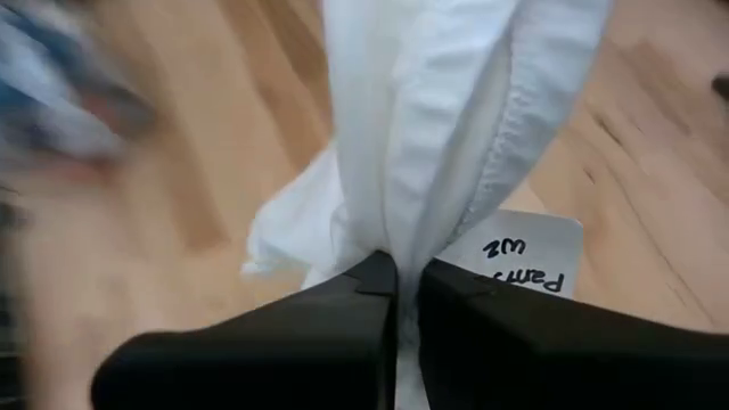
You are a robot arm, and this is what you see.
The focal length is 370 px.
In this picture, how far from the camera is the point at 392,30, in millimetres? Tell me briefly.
The point at 392,30 has a depth from the camera of 109 millimeters.
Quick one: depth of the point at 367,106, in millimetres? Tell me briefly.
The camera sees the point at 367,106 at a depth of 112 millimeters.
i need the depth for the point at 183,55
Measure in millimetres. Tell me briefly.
The point at 183,55 sits 389 millimeters from the camera.
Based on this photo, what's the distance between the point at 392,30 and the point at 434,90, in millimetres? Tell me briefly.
The 3D distance between the point at 392,30 and the point at 434,90 comes to 22 millimeters.
